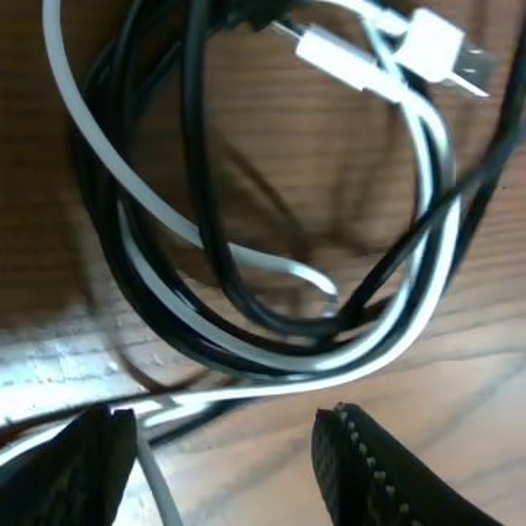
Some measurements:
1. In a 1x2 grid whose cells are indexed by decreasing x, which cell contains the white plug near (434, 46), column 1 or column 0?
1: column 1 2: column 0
2
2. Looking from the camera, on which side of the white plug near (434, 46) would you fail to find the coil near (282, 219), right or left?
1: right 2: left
1
